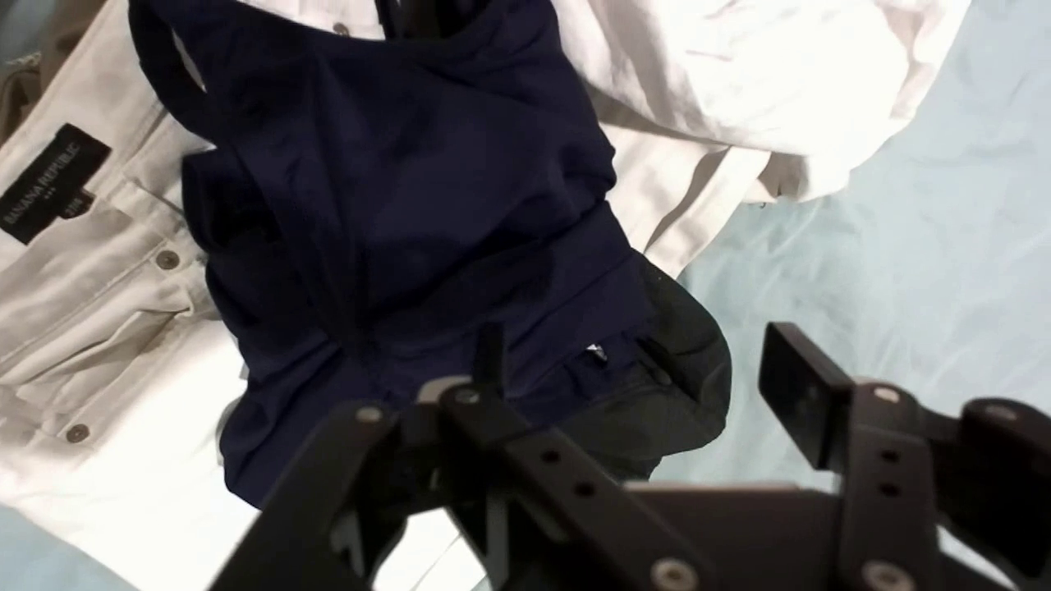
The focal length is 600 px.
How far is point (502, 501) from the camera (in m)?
0.098
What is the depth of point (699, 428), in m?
0.386
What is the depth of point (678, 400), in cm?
37.8
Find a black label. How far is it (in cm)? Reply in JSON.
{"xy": [53, 185], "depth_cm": 26.5}
